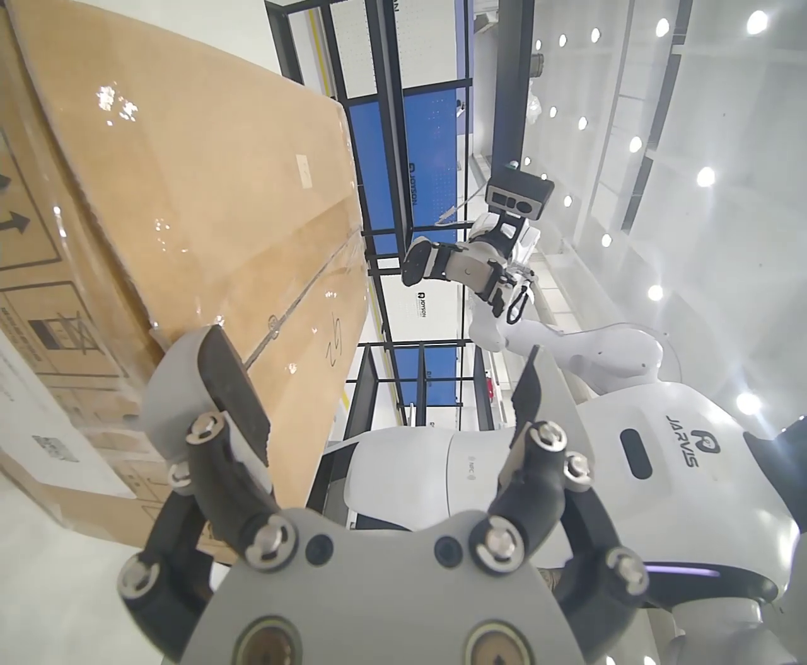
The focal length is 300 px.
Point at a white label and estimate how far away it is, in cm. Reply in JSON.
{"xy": [304, 169], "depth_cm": 20.0}
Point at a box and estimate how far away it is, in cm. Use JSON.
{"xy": [178, 187], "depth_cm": 9.8}
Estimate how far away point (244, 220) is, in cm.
13.7
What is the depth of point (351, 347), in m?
0.318
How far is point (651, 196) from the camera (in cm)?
394.0
